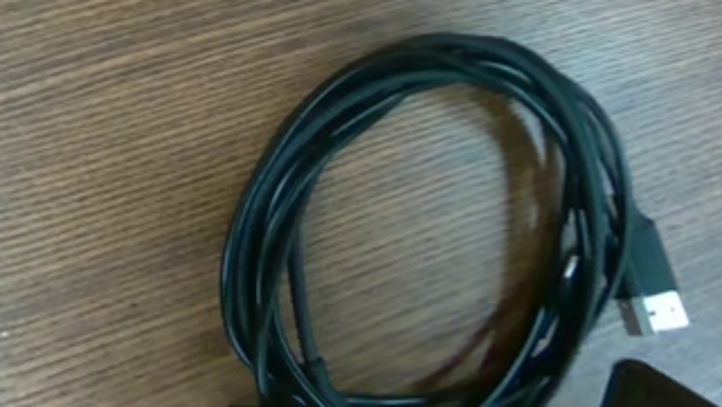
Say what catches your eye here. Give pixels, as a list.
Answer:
- cables (255, 221)

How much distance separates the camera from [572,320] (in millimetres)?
233

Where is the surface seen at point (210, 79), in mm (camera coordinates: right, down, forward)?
(-41, -34, 196)

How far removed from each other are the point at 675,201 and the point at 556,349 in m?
0.077

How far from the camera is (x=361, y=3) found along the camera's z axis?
8.34 inches

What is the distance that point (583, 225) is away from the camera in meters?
0.235

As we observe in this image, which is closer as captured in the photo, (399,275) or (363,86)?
(363,86)

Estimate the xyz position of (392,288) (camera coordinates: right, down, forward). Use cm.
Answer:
(0.9, 2.5, 22.4)

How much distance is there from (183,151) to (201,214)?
18 mm

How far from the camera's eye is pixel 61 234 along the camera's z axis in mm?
184

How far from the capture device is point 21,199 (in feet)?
0.587

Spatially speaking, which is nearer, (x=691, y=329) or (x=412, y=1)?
(x=412, y=1)

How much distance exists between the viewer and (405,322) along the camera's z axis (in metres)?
0.227

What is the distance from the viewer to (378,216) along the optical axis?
0.723 ft

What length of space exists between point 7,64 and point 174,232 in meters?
0.061

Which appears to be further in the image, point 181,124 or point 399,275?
point 399,275

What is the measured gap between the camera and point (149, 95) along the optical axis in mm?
190

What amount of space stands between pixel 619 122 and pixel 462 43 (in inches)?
2.94
